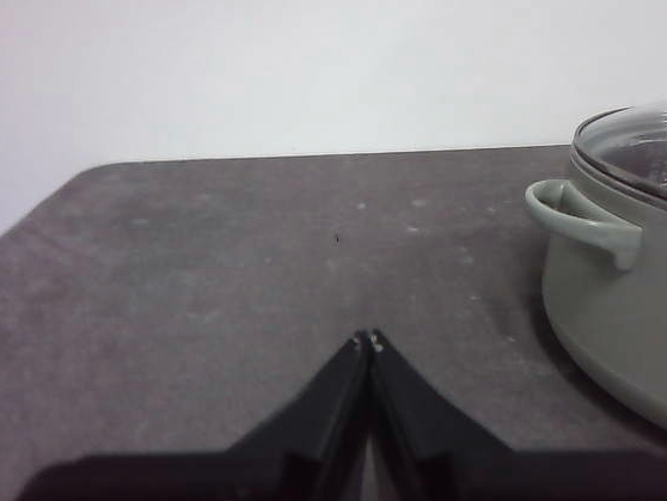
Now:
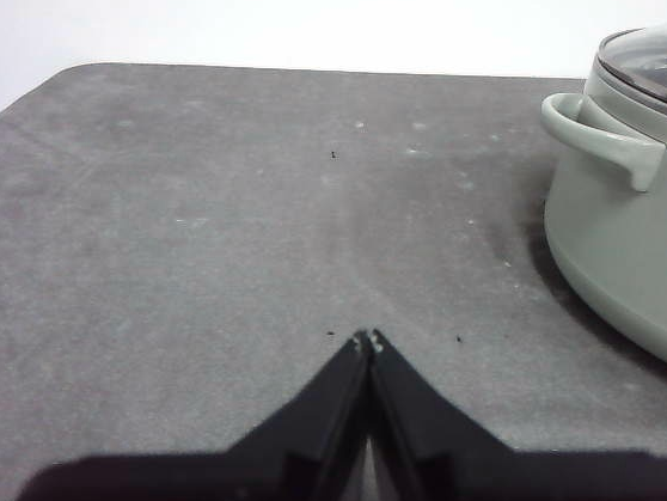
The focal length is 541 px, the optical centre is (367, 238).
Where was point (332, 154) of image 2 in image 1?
[336, 238]
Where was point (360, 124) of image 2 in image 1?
[362, 206]
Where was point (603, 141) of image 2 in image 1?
[584, 228]
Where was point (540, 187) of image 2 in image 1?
[539, 257]
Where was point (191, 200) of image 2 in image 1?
[204, 294]
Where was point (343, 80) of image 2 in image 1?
[344, 163]
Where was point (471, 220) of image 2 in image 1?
[473, 296]
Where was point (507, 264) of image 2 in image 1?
[511, 340]
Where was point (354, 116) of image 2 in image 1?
[356, 198]
